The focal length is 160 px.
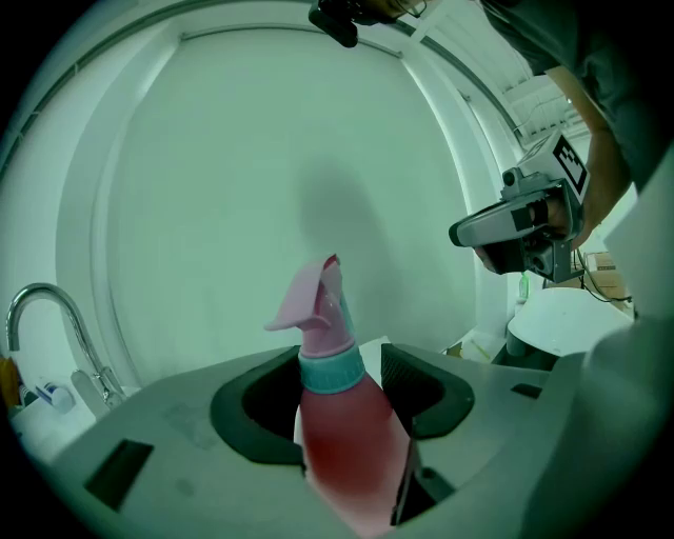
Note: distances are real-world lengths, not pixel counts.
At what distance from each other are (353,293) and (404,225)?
0.305 m

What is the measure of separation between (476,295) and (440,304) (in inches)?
14.53

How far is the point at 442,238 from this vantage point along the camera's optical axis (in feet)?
2.004

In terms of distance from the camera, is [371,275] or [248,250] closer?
[248,250]

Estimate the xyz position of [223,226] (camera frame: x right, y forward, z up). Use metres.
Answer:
(-0.292, 0.348, 0.105)

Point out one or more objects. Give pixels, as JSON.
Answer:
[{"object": "bottle", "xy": [339, 415]}]

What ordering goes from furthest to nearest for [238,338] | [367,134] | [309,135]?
[367,134] → [309,135] → [238,338]

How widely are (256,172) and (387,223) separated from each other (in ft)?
1.399

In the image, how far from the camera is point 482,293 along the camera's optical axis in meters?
0.699

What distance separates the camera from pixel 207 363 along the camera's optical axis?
0.325m

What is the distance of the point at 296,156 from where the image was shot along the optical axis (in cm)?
40.5

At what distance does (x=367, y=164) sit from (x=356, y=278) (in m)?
0.387

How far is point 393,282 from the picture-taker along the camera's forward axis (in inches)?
20.32

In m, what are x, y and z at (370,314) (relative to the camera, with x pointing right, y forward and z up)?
(0.100, 0.487, -0.147)

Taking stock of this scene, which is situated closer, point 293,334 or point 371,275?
point 293,334

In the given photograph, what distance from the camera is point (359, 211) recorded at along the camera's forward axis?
47.2 cm

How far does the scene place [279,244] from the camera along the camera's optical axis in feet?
1.300

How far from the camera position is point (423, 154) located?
0.586 m
